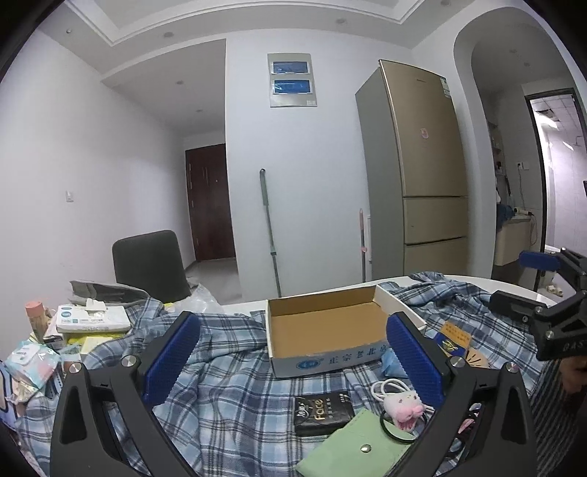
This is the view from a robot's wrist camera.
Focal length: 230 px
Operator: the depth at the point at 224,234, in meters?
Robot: 4.046
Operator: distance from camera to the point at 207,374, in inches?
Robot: 10.9
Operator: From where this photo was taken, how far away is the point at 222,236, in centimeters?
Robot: 404.9
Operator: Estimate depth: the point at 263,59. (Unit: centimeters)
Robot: 124.2
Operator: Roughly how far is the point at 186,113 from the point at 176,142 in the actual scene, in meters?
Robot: 0.777
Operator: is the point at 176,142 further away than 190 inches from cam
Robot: no
